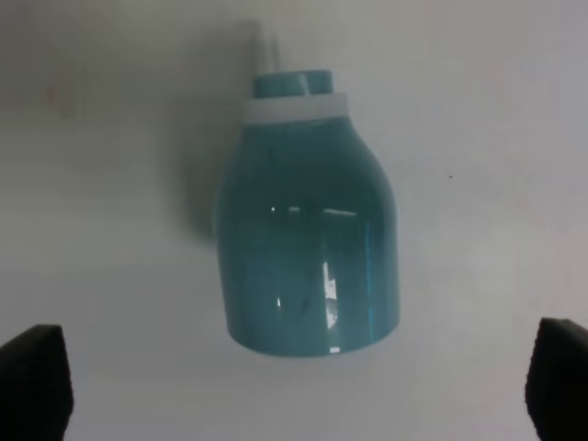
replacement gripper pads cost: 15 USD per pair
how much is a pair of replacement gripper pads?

A pair costs 15 USD.

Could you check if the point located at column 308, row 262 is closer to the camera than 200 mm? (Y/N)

Y

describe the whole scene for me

A glossy teal bottle-shaped object with a white band near its narrow end is on a plain pale grey surface. Two dark gripper fingertips show at the lower left and right edges. Nothing else distinct is in view.

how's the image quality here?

Dim and a bit soft

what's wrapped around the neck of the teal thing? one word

Band

